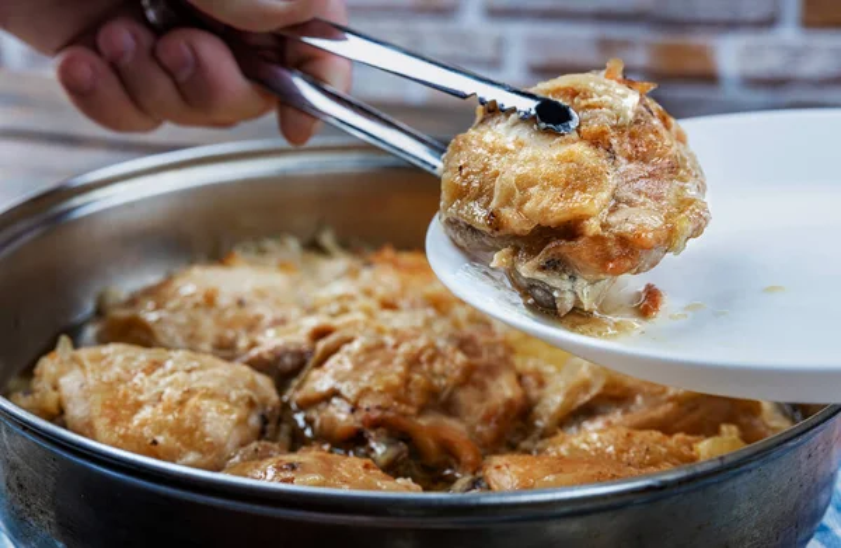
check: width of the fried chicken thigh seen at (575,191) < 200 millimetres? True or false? true
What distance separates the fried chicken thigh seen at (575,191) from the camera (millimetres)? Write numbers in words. four hundred twenty-four millimetres
